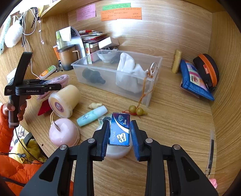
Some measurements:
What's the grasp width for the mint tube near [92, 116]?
2.3 centimetres
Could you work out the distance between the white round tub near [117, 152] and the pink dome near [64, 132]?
9.5 centimetres
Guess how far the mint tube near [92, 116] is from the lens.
19.0 centimetres
